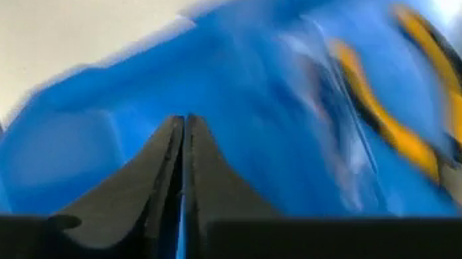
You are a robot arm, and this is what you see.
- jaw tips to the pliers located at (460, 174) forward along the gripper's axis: 0.047 meters.
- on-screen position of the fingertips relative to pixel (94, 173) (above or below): Above.
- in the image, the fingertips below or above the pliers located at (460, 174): Above.
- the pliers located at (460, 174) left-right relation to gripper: Right.
